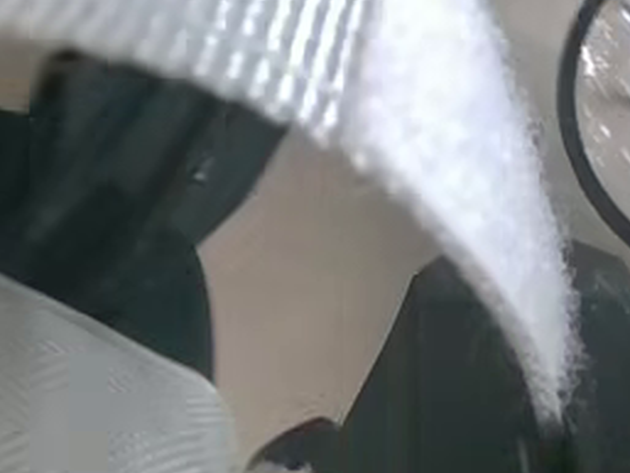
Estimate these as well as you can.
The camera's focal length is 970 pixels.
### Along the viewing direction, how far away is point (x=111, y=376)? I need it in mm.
124 mm

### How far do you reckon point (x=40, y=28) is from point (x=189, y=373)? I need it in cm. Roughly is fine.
8 cm

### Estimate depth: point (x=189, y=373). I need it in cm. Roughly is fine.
13 cm

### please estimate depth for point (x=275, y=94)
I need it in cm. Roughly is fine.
6 cm

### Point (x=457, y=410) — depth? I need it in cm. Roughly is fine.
6 cm

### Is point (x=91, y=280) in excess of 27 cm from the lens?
no

